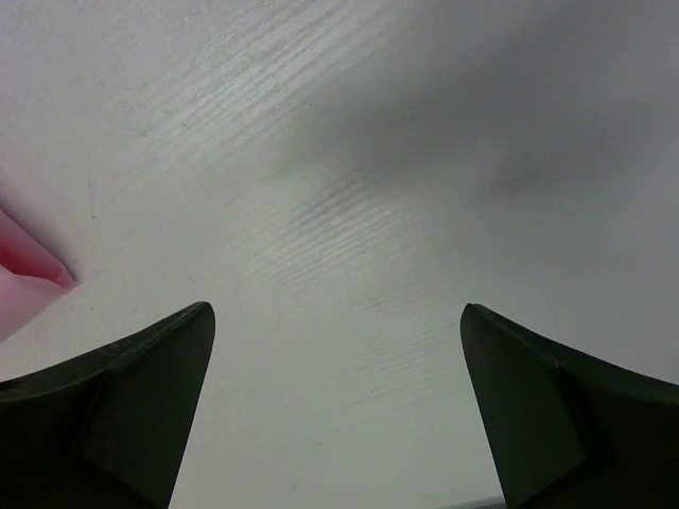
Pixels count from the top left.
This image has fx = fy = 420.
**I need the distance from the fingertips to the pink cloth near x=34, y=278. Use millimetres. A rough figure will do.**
175 mm away.

